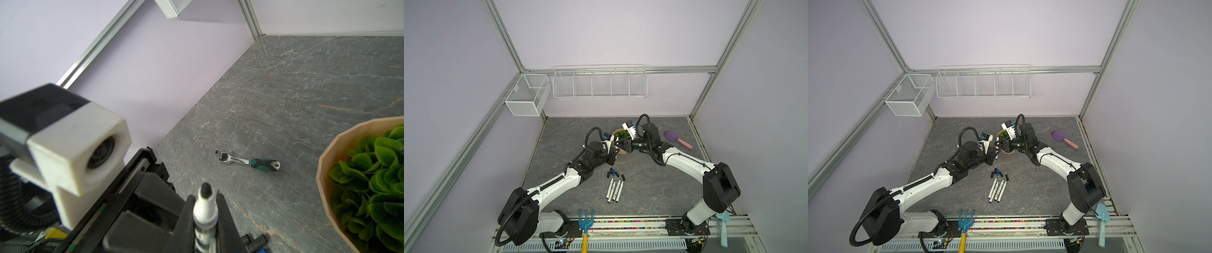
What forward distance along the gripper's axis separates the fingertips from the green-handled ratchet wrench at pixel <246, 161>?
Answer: about 19.6 cm
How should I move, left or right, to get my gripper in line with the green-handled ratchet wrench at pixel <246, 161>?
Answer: right
